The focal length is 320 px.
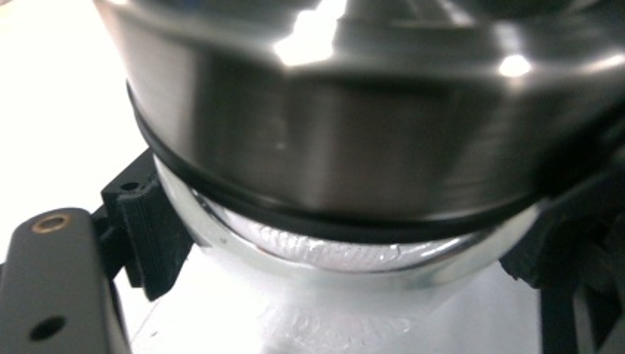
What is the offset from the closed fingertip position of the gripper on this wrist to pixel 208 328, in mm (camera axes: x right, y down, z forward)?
(-60, 85, 63)

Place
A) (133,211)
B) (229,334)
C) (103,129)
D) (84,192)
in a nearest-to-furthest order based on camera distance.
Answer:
(133,211) < (229,334) < (84,192) < (103,129)

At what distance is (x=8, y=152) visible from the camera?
0.780 feet

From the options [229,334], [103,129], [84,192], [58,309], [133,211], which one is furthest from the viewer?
[103,129]

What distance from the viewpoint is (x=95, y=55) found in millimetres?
313

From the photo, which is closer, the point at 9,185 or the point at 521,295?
the point at 521,295

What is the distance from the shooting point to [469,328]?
17.6 cm

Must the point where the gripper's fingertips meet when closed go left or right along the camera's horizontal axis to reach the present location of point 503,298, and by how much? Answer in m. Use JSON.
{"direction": "right", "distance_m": 0.107}

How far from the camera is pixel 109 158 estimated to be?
236mm

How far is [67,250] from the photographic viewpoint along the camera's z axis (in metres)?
0.06

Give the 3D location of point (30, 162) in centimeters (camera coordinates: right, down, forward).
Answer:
(-20.7, -1.0, 23.2)

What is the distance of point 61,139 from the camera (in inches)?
9.71

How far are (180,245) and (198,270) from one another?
11.2 cm

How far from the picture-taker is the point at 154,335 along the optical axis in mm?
167

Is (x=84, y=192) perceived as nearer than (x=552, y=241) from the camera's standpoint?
No

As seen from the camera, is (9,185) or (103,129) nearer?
(9,185)

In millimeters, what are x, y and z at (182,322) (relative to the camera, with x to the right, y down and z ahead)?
(-70, 78, 172)

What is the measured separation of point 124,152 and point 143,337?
0.14 meters

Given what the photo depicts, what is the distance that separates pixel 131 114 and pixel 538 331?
32.1 cm

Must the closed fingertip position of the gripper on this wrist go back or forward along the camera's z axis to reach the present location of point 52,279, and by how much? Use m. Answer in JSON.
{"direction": "back", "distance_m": 0.052}

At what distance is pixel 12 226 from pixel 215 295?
0.14 meters

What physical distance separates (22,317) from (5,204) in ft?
0.75

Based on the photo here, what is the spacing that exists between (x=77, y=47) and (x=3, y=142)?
0.13 m

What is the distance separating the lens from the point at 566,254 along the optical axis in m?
0.08

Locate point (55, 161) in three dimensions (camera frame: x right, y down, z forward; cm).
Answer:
(-19.0, -1.2, 23.4)

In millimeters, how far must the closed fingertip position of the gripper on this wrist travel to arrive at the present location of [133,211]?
59

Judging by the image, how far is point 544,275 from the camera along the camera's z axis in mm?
81
